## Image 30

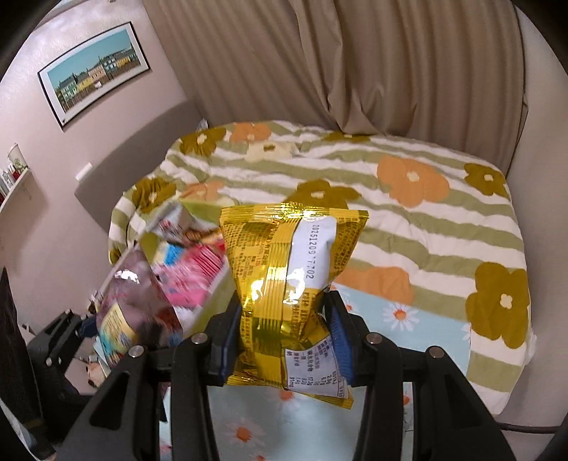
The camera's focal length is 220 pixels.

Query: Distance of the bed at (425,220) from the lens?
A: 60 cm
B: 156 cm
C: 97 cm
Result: A: 60 cm
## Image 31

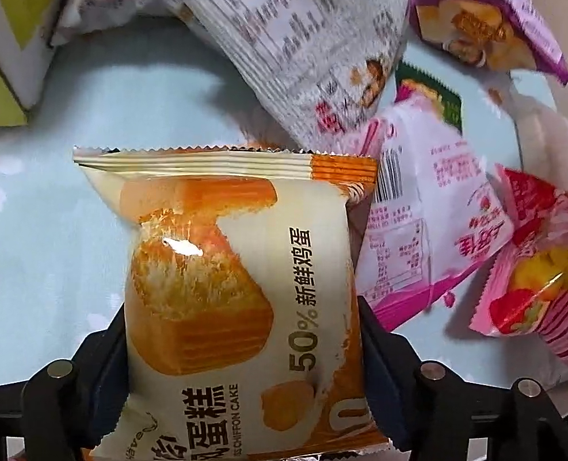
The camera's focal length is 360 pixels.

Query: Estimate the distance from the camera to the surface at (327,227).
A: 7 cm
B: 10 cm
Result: B: 10 cm
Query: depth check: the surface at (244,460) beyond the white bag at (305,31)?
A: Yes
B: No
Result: B: No
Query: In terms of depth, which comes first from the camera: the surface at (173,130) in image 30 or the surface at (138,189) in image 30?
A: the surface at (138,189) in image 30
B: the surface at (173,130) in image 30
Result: A: the surface at (138,189) in image 30
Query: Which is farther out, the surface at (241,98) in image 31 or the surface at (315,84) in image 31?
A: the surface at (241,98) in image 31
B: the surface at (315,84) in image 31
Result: A: the surface at (241,98) in image 31
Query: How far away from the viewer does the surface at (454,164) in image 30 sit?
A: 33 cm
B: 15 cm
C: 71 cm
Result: C: 71 cm
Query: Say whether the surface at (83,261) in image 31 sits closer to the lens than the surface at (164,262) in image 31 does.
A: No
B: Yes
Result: A: No
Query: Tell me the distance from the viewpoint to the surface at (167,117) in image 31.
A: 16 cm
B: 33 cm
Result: A: 16 cm
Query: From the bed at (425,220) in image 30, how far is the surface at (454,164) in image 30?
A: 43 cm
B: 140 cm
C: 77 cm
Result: A: 43 cm
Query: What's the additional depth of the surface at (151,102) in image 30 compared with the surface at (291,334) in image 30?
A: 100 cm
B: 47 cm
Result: A: 100 cm
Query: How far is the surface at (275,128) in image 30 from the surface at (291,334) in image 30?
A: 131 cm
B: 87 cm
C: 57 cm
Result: A: 131 cm
